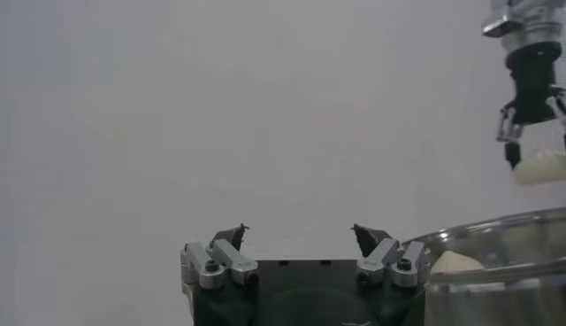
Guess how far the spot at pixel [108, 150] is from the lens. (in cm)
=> I'd say 64.0 centimetres.
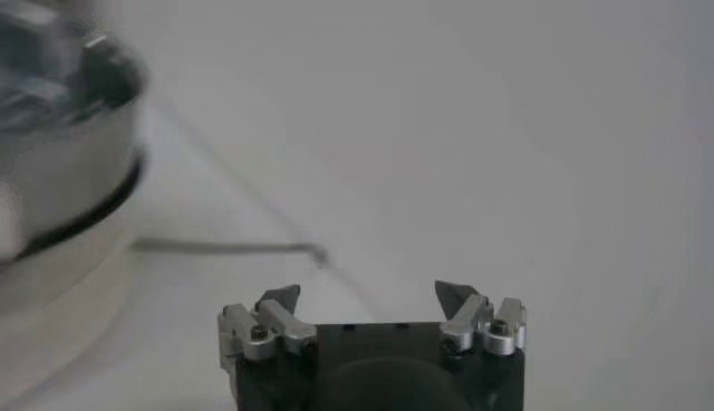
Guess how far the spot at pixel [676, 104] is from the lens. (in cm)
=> I'd say 27.1 centimetres.
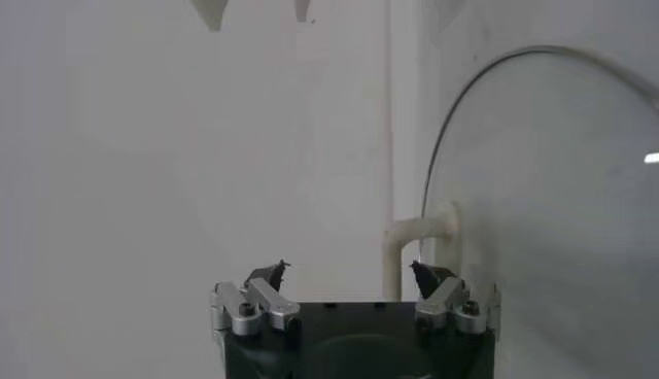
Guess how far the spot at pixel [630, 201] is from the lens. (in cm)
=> I'd say 12.2 centimetres.
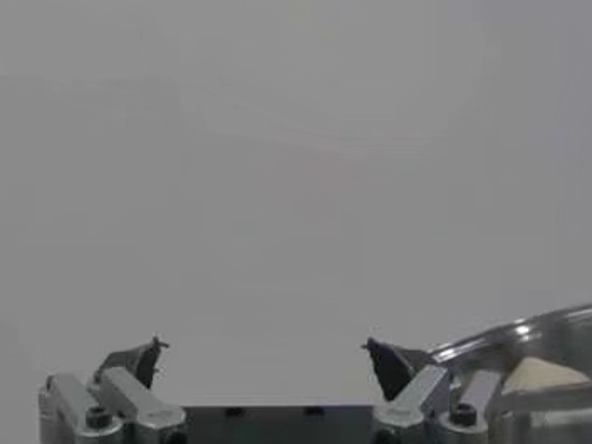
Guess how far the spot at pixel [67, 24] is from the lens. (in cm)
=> I'd say 65.2 centimetres.
